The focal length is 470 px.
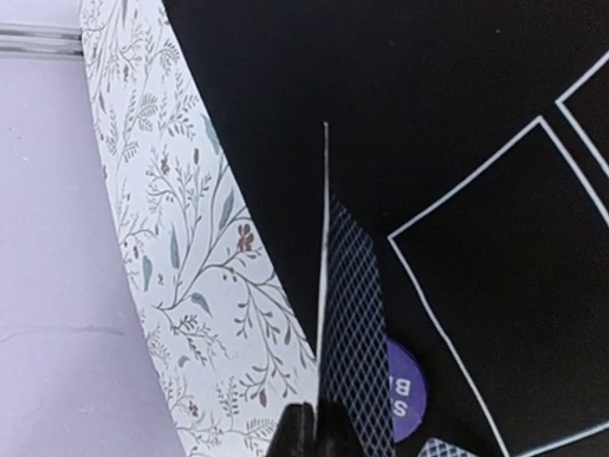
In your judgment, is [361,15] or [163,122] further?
[163,122]

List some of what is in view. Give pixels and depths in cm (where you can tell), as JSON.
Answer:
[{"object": "black mat", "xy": [429, 22], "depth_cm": 15.1}, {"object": "blue button", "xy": [402, 391]}, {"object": "playing card", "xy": [353, 342]}]

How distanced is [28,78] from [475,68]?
1.744 feet

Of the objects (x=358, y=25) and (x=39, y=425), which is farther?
(x=39, y=425)

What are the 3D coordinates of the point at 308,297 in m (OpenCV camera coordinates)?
(0.002, 0.029, 0.198)

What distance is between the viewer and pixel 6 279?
1.280 feet

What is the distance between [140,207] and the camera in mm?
362

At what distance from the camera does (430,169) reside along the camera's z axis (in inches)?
6.25

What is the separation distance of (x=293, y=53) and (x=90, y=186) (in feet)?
1.21

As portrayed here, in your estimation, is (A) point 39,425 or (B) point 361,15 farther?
(A) point 39,425

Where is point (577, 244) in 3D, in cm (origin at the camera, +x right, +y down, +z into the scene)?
(8.0, 0.6, 12.4)

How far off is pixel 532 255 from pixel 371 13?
108mm

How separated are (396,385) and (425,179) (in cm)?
7.7

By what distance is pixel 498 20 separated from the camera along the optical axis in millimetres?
133

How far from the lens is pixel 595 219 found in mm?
119

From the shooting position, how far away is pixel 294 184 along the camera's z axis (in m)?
0.20

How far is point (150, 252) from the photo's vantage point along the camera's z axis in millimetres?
356

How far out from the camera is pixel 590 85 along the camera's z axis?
0.12 meters
